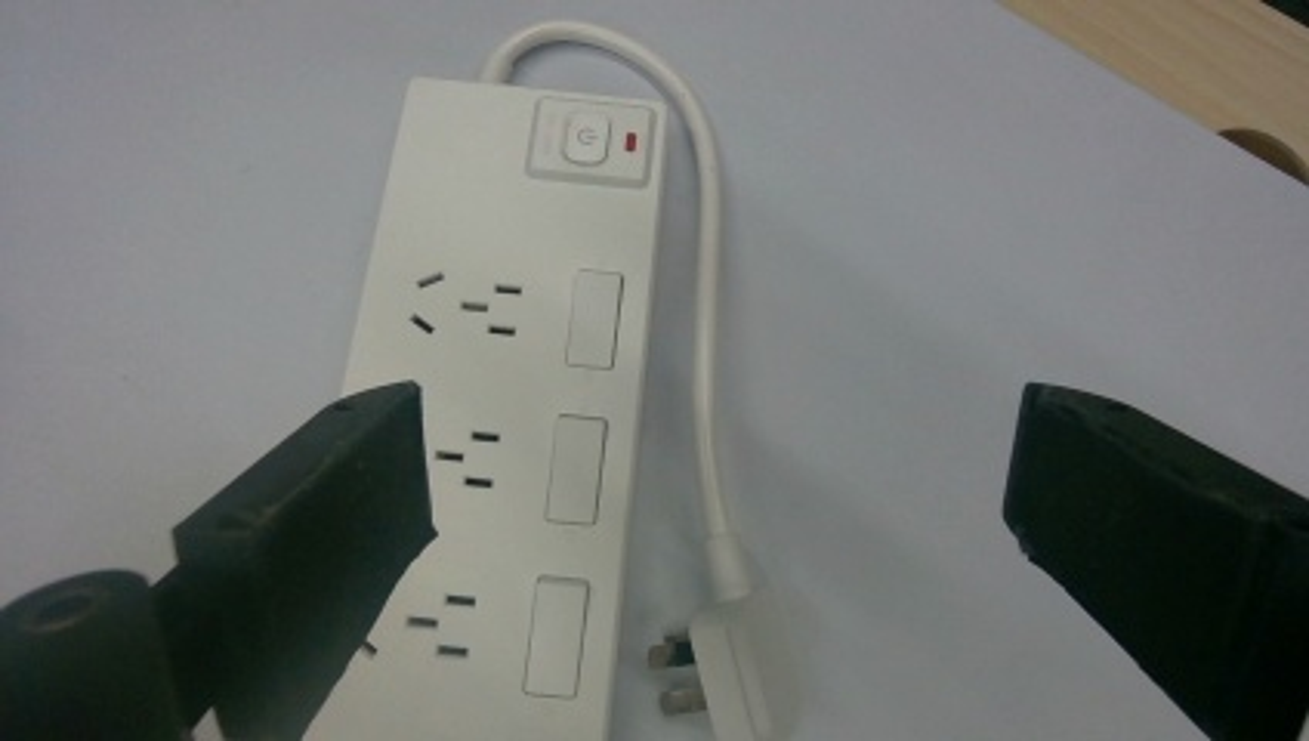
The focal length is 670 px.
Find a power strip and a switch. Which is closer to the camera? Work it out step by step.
Power strip: pixel (510, 270), depth ≈ 19.8 cm
Switch: pixel (560, 594), depth ≈ 17.5 cm
Comparison: 17.5 < 19.8
Closer: switch
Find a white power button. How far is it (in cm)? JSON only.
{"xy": [588, 125], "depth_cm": 21.1}
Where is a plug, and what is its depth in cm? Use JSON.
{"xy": [733, 643], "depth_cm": 16.6}
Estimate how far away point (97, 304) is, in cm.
21.7
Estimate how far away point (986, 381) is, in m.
0.221
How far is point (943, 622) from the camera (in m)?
0.201
